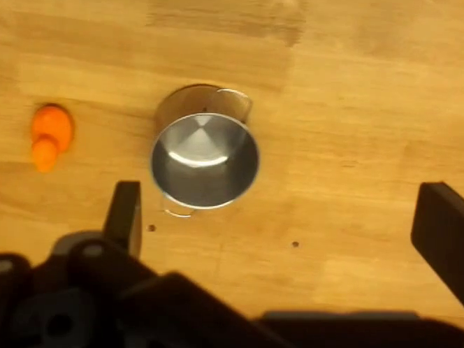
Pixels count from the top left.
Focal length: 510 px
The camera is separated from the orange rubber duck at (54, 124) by 460 mm.
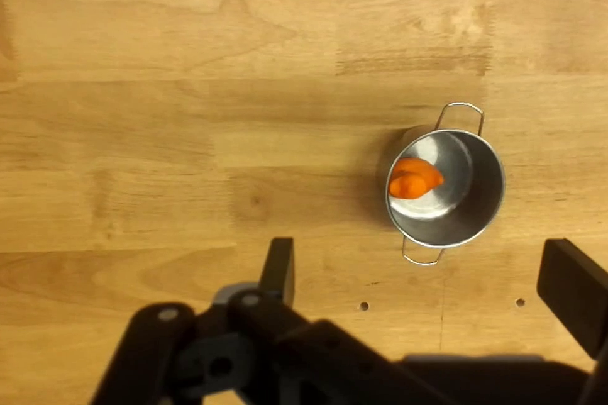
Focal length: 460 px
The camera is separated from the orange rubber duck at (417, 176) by 393 mm.
